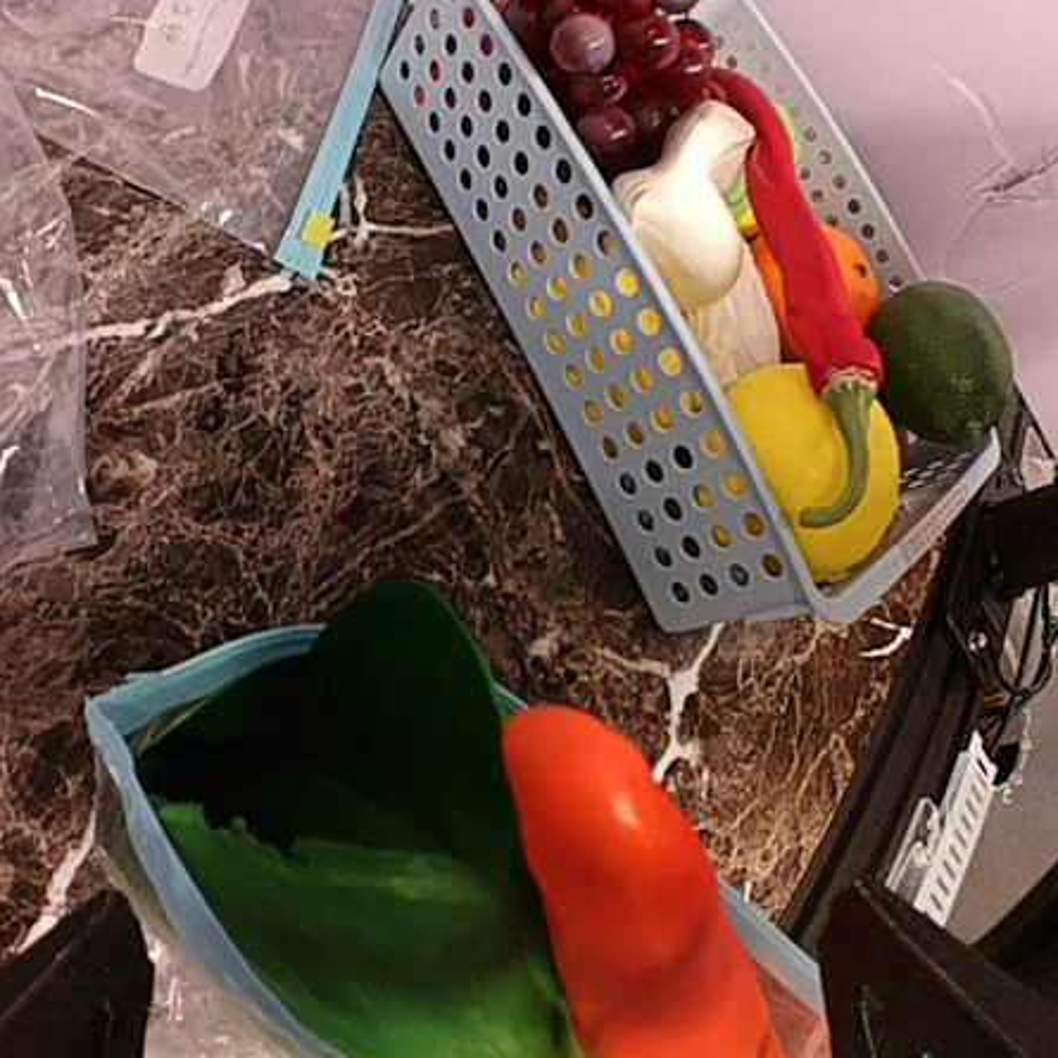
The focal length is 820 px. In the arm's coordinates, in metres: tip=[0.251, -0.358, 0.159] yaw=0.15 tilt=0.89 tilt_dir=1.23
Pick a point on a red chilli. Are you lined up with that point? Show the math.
Red chilli: pixel (800, 269)
Going straight down, the gripper lands at: (227, 850)
Offset right in the image ≈ 0.151 m
Offset up in the image ≈ 0.180 m
Image right, in the arm's axes = (cos(yaw), sin(yaw)) = (cos(0.15), sin(0.15)) = (0.989, 0.149)
Image up, in the arm's axes = (-sin(yaw), cos(yaw)) = (-0.149, 0.989)
Move = offset right × image right + offset up × image up = 0.151 × (0.989, 0.149) + 0.180 × (-0.149, 0.989) = (0.123, 0.201) m
New position = tip + move = (0.251, -0.358) + (0.123, 0.201) = (0.374, -0.157) m
Distance to move = √(0.123² + 0.201²) = 0.236 m
Lined up (within 0.02 m)? 0.236 ≥ 0.02, so no
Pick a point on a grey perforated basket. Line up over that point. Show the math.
Grey perforated basket: pixel (609, 293)
Going straight down, the gripper lands at: (227, 850)
Offset right in the image ≈ 0.099 m
Offset up in the image ≈ 0.175 m
Image right, in the arm's axes = (cos(yaw), sin(yaw)) = (cos(0.15), sin(0.15)) = (0.989, 0.149)
Image up, in the arm's axes = (-sin(yaw), cos(yaw)) = (-0.149, 0.989)
Move = offset right × image right + offset up × image up = 0.099 × (0.989, 0.149) + 0.175 × (-0.149, 0.989) = (0.072, 0.188) m
New position = tip + move = (0.251, -0.358) + (0.072, 0.188) = (0.323, -0.170) m
Distance to move = √(0.072² + 0.188²) = 0.201 m
Lined up to begin with (within 0.02 m)? 0.201 ≥ 0.02, so no
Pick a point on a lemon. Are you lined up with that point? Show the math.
Lemon: pixel (811, 445)
Going straight down, the gripper lands at: (227, 850)
Offset right in the image ≈ 0.148 m
Offset up in the image ≈ 0.116 m
Image right, in the arm's axes = (cos(yaw), sin(yaw)) = (cos(0.15), sin(0.15)) = (0.989, 0.149)
Image up, in the arm's axes = (-sin(yaw), cos(yaw)) = (-0.149, 0.989)
Move = offset right × image right + offset up × image up = 0.148 × (0.989, 0.149) + 0.116 × (-0.149, 0.989) = (0.129, 0.137) m
New position = tip + move = (0.251, -0.358) + (0.129, 0.137) = (0.380, -0.221) m
Distance to move = √(0.129² + 0.137²) = 0.188 m
Lined up (within 0.02 m)? 0.188 ≥ 0.02, so no
